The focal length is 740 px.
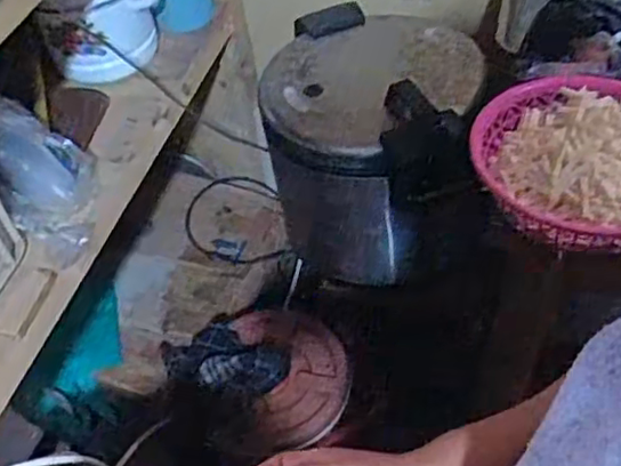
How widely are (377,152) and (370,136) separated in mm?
27

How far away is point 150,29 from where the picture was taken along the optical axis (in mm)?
1261

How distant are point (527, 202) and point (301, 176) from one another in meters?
0.408

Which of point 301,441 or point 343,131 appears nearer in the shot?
point 343,131

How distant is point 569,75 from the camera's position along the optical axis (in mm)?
969

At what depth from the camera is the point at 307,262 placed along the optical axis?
4.158 ft

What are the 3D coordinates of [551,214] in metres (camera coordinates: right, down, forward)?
(0.269, -0.021, 0.819)

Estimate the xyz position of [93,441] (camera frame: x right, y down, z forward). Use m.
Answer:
(-0.407, 0.390, 1.399)

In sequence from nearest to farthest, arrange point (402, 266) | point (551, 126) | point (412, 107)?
point (551, 126)
point (412, 107)
point (402, 266)

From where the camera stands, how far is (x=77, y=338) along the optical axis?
4.620 ft

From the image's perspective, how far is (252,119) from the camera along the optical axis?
158.3cm

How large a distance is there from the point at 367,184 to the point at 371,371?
0.361m

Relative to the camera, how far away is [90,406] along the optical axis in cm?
141.2

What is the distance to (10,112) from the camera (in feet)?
3.436

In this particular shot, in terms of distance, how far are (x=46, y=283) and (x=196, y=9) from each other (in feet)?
2.004

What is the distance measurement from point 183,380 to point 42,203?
0.467 metres

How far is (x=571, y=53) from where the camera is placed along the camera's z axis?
1.018m

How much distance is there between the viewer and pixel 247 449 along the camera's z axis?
1.236 meters

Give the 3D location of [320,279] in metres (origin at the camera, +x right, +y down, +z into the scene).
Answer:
(0.017, 0.080, 1.289)

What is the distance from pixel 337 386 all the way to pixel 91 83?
2.186 ft

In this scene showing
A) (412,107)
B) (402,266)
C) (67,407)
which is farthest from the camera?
(67,407)

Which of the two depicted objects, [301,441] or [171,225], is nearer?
[301,441]
